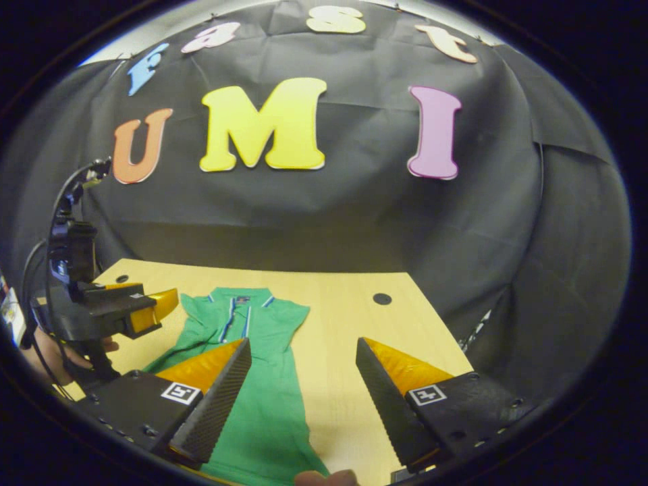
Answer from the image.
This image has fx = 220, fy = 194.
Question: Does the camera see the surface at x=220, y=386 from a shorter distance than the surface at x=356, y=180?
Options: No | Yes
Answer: Yes

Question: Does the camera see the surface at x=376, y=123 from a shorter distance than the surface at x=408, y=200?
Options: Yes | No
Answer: Yes

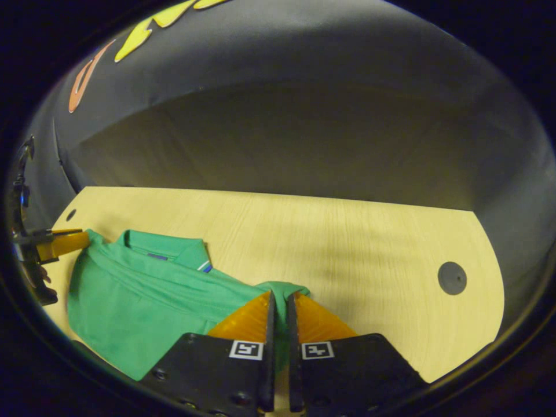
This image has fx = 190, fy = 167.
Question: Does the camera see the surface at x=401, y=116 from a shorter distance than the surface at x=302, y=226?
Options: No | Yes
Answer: Yes

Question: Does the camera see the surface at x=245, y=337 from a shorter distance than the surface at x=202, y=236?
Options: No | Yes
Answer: Yes

